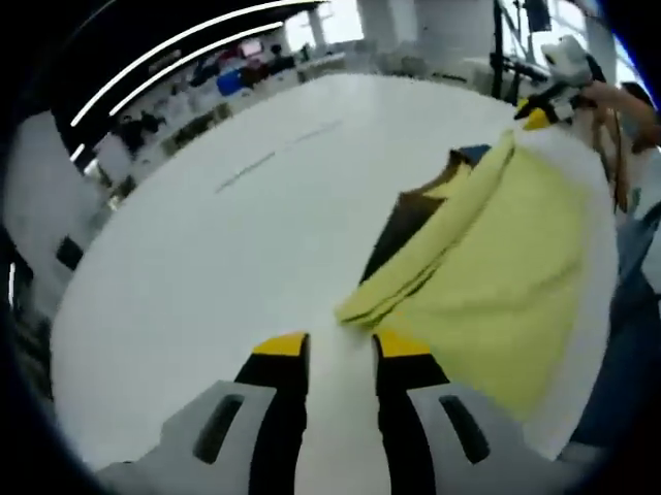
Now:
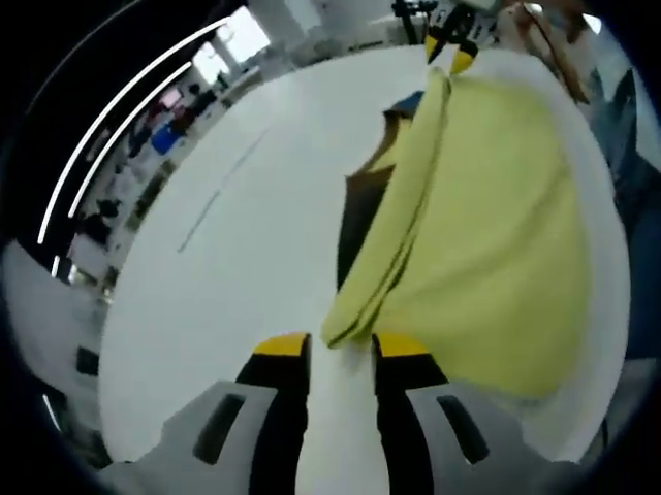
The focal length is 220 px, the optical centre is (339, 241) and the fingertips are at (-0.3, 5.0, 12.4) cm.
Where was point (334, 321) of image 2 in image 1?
[349, 306]
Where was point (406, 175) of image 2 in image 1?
[453, 211]
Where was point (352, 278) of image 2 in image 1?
[377, 277]
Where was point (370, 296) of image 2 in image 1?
[387, 297]
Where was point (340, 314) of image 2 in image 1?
[357, 301]
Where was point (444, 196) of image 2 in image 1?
[477, 241]
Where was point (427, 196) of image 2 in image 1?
[463, 235]
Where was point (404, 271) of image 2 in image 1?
[422, 287]
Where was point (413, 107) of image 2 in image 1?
[478, 157]
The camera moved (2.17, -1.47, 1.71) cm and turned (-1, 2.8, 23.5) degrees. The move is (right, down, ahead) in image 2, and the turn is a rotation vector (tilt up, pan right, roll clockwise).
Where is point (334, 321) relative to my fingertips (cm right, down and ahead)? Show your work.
Match in image 1: (349, 306)
Lens distortion: small
With the camera's turn undone = (349, 306) rotated by (1, -2.8, -23.5) degrees = (363, 295)
Parallax in x = 363 - 334 = 29 px
Pixels from centre = 363 - 339 = 24 px
Depth = (focal length * move right - pixels from centre * move ahead) / parallax = (220 * 2.17 - 24 * 1.71) / 29 = (477.4 - 41.04) / 29 = 436.36 / 29 = 15.0 cm
Right of the camera ≈ -0.3 cm
Down from the camera ≈ 5.7 cm
Offset = (right, down, depth) - fingertips = (-0.3, 5.7, 15.0) - (-0.3, 5.0, 12.4) = (0.0, 0.7, 2.6) cm
Is that point where the fingertips would close? no
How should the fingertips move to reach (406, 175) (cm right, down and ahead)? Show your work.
Match in image 1: (453, 211)
Lens distortion: too large to triangulate
Depth by eye ≈ 18.5 cm
Right of the camera ≈ 6.0 cm
Down from the camera ≈ -5.9 cm
Offset = (right, down, depth) - fingertips = (6.0, -5.9, 18.5) - (-0.3, 5.0, 12.4) = (6.3, -10.9, 6.1) cm
Is that point where the fingertips would close? no
